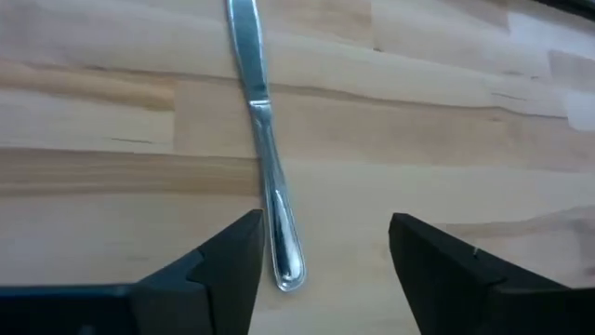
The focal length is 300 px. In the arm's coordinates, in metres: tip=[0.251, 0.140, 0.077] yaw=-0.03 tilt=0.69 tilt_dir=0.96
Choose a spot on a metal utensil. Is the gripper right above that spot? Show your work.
Metal utensil: pixel (290, 261)
Spot straight below the gripper: (263, 227)
Gap right in the image ≈ 0.016 m
Gap up in the image ≈ -0.020 m
Image right, in the arm's axes = (cos(yaw), sin(yaw)) = (cos(-0.03), sin(-0.03)) = (1.000, -0.030)
Image up, in the arm's axes = (-sin(yaw), cos(yaw)) = (0.030, 1.000)
Move = gap right * image right + gap up * image up = 0.016 * (1.000, -0.030) + (-0.020) * (0.030, 1.000) = (0.015, -0.020) m
New position = tip + move = (0.251, 0.140) + (0.015, -0.020) = (0.266, 0.120) m
Length of the move = sqrt(0.015^2 + (-0.020)^2) = 0.025 m
Lined up (within 0.02 m)? 0.025 >= 0.02, so no
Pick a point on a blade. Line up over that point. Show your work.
Blade: pixel (251, 74)
Spot straight below the gripper: (263, 227)
Gap right in the image ≈ -0.012 m
Gap up in the image ≈ 0.095 m
Image right, in the arm's axes = (cos(yaw), sin(yaw)) = (cos(-0.03), sin(-0.03)) = (1.000, -0.030)
Image up, in the arm's axes = (-sin(yaw), cos(yaw)) = (0.030, 1.000)
Move = gap right * image right + gap up * image up = -0.012 * (1.000, -0.030) + 0.095 * (0.030, 1.000) = (-0.009, 0.095) m
New position = tip + move = (0.251, 0.140) + (-0.009, 0.095) = (0.242, 0.235) m
Length of the move = sqrt((-0.009)^2 + 0.095^2) = 0.095 m
Lined up before the move (within 0.02 m)? 0.095 >= 0.02, so no
